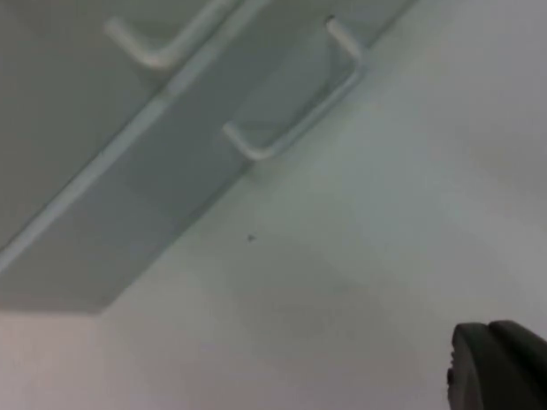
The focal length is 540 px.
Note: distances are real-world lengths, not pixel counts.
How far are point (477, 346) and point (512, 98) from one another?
7.23 inches

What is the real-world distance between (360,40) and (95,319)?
210 mm

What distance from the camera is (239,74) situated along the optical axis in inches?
9.12

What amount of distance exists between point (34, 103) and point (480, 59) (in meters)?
0.20

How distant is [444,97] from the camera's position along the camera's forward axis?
0.872ft

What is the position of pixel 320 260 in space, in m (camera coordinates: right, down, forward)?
(0.023, 0.028, 0.271)

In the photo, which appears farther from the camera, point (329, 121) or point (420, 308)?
point (329, 121)

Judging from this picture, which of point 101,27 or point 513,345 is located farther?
point 101,27

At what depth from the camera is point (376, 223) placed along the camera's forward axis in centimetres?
26.4

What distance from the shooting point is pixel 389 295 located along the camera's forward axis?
255mm

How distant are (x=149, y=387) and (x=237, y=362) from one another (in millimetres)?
52

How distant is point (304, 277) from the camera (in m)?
0.27

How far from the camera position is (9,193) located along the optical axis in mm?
205

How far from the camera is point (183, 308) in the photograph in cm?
29.2

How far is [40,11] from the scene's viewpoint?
15.9 cm

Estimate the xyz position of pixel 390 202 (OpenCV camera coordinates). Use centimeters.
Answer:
(5.7, -0.1, 26.4)

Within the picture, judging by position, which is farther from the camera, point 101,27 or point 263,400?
point 263,400

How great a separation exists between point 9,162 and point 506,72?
21.8 centimetres

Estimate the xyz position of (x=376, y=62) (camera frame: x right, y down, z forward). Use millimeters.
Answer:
(53, -74, 282)

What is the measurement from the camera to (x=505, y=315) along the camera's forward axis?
0.774 ft

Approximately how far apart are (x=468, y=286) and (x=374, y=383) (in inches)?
2.43

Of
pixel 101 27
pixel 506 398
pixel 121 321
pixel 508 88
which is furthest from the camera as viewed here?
pixel 121 321

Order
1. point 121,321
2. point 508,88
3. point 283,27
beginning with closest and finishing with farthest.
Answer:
point 283,27
point 508,88
point 121,321
